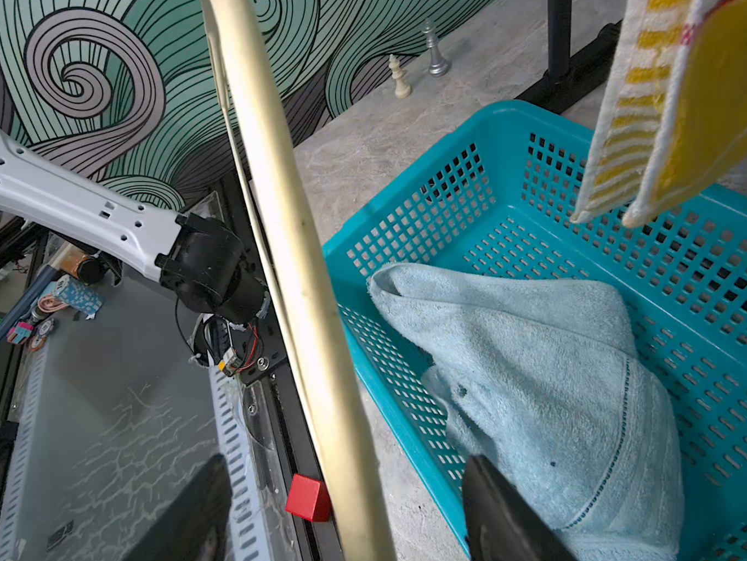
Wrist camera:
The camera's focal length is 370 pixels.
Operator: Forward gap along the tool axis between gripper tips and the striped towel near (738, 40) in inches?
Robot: 3.4 inches
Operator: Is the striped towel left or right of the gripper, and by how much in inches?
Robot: 5.4 inches right
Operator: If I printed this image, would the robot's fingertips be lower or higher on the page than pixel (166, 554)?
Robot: higher
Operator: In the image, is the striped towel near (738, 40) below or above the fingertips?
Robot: above
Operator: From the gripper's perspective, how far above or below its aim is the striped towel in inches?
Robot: 3.8 inches up
